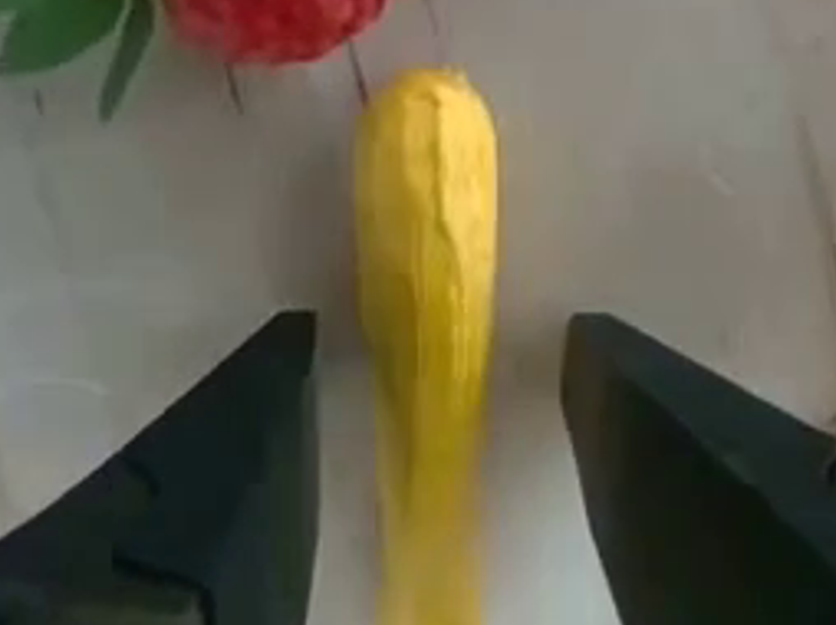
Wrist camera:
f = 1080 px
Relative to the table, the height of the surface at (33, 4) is 0.9 inches.
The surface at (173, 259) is 0.0 inches above the table.
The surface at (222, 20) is 1.0 inches above the table.
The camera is 4.2 inches above the table.
